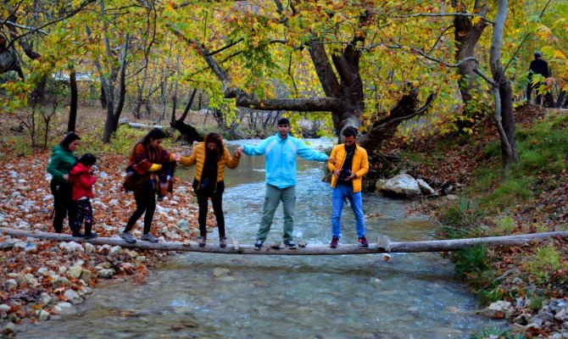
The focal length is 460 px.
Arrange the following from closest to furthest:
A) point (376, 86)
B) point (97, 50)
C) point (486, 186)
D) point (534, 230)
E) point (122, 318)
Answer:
point (122, 318) < point (534, 230) < point (97, 50) < point (486, 186) < point (376, 86)

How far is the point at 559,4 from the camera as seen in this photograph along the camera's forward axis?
923cm

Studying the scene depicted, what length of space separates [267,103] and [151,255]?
8.16 m

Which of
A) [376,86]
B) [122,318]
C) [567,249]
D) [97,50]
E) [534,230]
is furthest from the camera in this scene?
[376,86]

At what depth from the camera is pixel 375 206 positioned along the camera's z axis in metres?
14.3

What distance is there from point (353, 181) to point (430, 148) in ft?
36.9

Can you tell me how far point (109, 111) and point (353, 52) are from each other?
10.6 m

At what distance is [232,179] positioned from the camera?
19.8m

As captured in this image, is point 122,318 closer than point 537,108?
Yes

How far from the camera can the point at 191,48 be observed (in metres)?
13.9

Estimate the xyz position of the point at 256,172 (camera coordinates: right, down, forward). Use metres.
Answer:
(-1.33, 0.14, 22.44)

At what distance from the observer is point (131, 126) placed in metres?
31.8

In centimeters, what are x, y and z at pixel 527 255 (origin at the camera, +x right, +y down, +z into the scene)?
(396, 140, 755)

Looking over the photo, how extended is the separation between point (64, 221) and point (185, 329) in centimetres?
503

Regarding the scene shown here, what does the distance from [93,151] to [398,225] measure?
1266 centimetres

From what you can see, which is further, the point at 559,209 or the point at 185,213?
the point at 185,213

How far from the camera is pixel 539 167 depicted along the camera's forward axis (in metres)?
11.9

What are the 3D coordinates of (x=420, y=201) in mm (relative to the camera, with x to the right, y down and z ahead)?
(4269, 997, 14586)

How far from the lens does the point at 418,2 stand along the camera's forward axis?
1266cm

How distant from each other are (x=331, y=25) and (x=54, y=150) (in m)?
7.67

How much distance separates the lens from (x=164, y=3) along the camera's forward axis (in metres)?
10.7

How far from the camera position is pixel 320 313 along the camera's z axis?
21.1ft

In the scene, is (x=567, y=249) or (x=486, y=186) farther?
(x=486, y=186)
